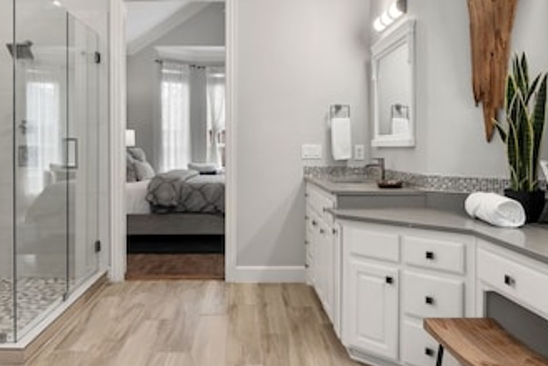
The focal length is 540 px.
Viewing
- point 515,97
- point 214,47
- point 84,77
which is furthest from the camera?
point 214,47

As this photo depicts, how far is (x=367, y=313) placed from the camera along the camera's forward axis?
2.73 meters

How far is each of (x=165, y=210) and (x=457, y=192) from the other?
10.9ft

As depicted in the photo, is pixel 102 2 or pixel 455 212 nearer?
pixel 455 212

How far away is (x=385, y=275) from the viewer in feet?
8.61

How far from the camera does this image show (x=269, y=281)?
4.30 metres

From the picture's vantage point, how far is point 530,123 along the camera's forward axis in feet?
7.84

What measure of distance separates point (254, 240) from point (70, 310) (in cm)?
145

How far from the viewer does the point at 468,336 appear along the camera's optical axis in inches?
79.6

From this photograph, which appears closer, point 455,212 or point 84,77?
point 455,212

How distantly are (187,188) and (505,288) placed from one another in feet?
12.5

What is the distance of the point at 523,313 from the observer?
91.0 inches

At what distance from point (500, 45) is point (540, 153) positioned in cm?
55

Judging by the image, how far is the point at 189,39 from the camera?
8.26m

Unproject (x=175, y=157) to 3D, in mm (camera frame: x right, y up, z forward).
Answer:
(-1578, 427, 8543)

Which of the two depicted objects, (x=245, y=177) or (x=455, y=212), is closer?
(x=455, y=212)

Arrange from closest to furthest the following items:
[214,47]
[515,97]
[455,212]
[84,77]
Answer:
[515,97]
[455,212]
[84,77]
[214,47]

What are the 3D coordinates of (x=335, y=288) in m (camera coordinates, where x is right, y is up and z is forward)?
(0.33, -0.57, 3.01)

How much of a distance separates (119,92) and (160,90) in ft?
14.0

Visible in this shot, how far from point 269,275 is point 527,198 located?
2.31 meters

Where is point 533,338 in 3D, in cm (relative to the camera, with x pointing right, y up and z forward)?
(107, -63, 233)

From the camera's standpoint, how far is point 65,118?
3.61 meters

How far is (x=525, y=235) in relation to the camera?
85.1 inches
